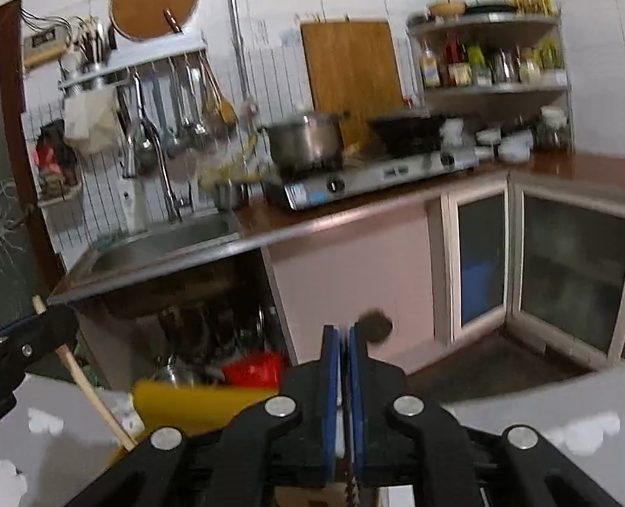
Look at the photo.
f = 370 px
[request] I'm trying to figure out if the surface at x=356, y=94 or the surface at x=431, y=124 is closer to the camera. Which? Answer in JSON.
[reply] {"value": "surface at x=431, y=124"}
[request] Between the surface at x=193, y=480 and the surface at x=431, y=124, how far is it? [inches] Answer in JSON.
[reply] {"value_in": 51.8}
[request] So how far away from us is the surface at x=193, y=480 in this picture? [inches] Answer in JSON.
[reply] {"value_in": 2.7}
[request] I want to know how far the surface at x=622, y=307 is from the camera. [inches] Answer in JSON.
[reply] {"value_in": 32.9}
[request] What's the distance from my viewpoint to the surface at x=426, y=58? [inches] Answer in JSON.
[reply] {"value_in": 59.6}
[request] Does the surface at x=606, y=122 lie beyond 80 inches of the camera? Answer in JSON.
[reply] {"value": false}
